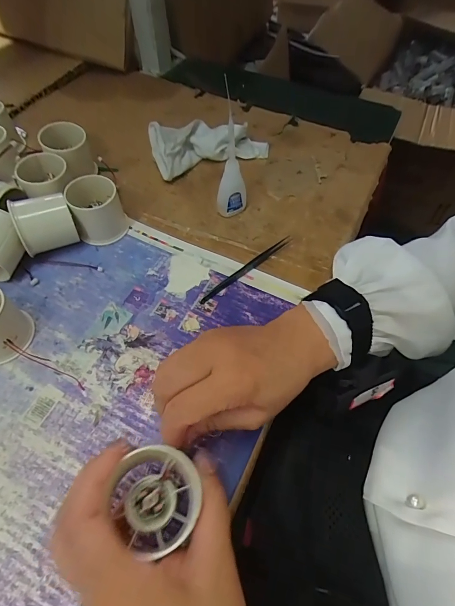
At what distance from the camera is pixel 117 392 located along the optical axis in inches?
11.04

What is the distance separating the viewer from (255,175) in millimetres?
443

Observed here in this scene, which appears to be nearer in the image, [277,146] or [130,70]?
[277,146]

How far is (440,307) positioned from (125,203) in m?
0.34

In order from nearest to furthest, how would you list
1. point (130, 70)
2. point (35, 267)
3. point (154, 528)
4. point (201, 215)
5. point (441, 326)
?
point (154, 528) → point (441, 326) → point (35, 267) → point (201, 215) → point (130, 70)

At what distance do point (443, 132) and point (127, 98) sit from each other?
87.1 cm

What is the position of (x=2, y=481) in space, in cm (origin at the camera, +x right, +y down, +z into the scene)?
(-16.3, 13.0, 24.4)

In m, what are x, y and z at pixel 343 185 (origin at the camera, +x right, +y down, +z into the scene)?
(0.150, -0.152, 0.435)

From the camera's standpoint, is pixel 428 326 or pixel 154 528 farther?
pixel 428 326

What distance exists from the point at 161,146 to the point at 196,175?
0.06m

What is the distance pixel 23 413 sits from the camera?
271 mm

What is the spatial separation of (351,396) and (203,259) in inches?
7.70

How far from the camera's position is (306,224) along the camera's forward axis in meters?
0.39

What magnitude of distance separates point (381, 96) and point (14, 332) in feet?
4.10

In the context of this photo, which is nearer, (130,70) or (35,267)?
(35,267)

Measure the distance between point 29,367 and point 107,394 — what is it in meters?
0.07

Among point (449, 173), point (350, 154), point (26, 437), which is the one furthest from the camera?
point (449, 173)

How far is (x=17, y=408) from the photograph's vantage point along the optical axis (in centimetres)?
27.2

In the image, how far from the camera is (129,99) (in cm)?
53.9

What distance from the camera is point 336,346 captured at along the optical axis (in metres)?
0.25

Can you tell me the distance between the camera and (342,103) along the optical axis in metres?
0.57

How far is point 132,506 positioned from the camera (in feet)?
0.63

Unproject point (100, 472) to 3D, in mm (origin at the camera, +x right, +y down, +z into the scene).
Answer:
(-64, 86, 170)
